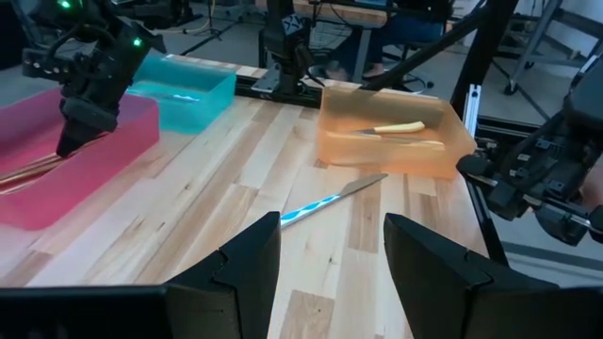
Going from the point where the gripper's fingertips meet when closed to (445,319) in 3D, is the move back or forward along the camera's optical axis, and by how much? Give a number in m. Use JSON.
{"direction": "back", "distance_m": 0.041}

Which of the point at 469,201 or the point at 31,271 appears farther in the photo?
the point at 469,201

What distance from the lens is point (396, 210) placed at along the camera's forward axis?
0.44 metres

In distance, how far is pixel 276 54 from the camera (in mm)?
621

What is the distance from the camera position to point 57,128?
0.53 meters

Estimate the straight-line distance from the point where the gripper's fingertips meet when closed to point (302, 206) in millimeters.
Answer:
325

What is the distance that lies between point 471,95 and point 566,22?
3805mm

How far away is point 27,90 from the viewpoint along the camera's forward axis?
2379mm

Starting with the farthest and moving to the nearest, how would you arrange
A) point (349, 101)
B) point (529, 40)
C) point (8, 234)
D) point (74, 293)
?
point (529, 40) → point (349, 101) → point (8, 234) → point (74, 293)

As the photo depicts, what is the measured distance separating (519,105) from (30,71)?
11.819ft

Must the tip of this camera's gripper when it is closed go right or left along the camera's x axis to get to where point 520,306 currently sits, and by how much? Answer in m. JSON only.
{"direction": "right", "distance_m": 0.024}

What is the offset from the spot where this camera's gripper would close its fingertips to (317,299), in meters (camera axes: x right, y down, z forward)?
(0.003, 0.117, 0.214)

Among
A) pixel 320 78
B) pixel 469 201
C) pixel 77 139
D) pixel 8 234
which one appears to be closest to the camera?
pixel 8 234

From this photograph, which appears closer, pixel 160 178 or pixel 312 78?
pixel 160 178

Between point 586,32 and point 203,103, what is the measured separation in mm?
4048

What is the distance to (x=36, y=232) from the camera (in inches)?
14.15

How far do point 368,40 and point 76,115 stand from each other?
1777mm

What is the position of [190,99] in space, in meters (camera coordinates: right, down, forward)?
(-0.246, -0.158, 0.656)

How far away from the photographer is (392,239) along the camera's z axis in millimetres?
96

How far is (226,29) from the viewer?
4.16m

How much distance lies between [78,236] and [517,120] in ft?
10.66

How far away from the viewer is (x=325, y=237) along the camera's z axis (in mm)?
392

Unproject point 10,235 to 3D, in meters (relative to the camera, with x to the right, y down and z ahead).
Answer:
(-0.343, 0.074, 0.353)

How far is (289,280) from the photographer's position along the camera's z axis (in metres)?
0.34

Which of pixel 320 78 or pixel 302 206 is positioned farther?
pixel 320 78

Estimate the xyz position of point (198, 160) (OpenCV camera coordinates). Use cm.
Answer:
(-17.3, -1.9, 49.7)
